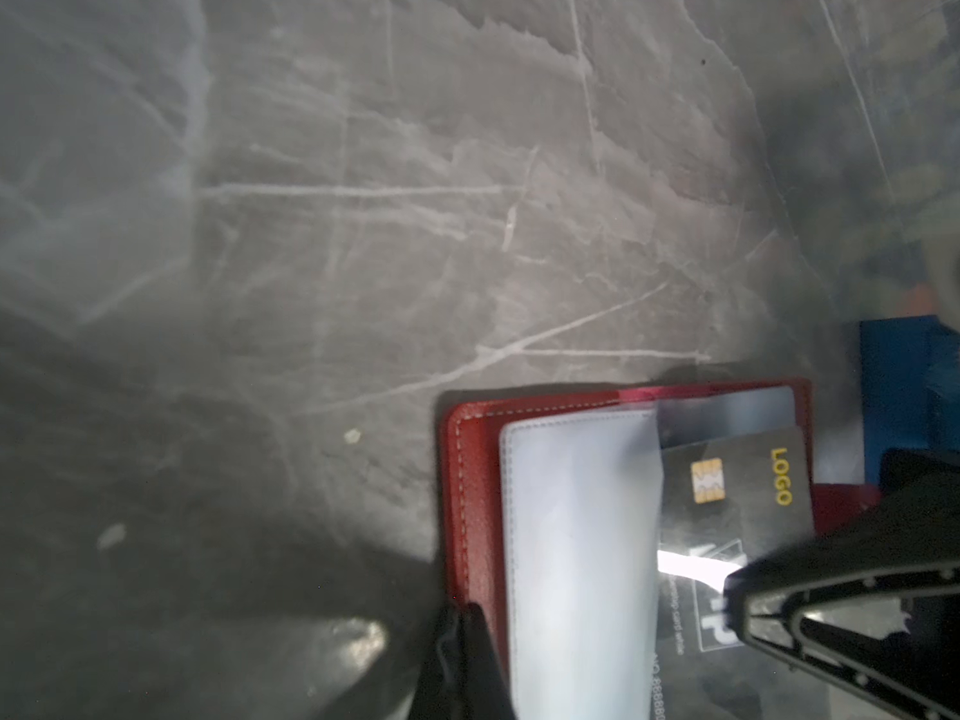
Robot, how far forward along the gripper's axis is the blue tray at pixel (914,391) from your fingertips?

Still 12.8 cm.

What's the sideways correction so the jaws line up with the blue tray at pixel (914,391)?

That's 22.2 cm to the right.

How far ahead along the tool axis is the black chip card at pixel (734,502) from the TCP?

That'd be 3.1 cm.

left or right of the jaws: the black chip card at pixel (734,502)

For the black chip card at pixel (734,502), it's right.

